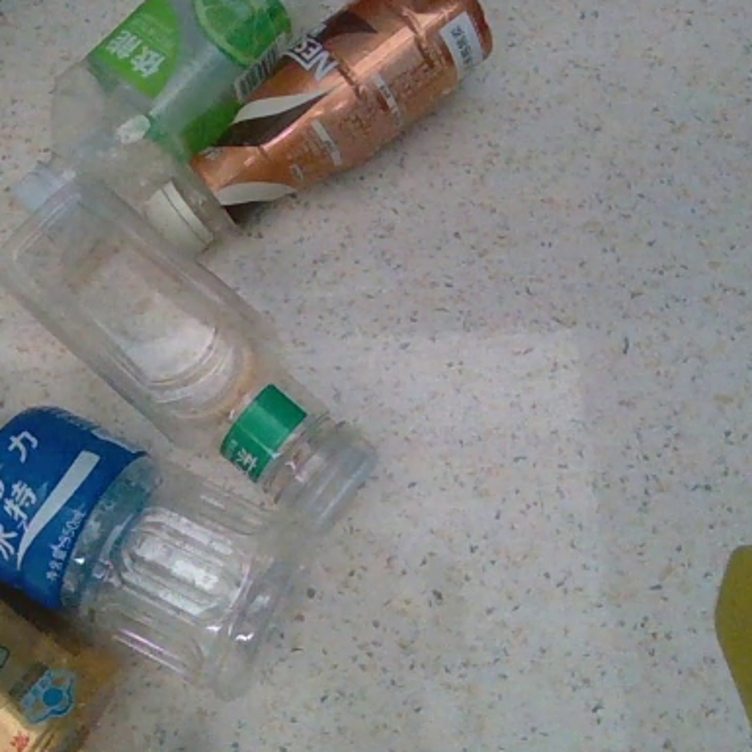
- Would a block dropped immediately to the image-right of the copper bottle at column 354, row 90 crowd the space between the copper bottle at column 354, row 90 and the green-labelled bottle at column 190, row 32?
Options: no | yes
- no
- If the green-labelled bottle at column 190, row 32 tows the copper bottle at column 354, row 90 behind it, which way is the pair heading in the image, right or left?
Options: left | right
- left
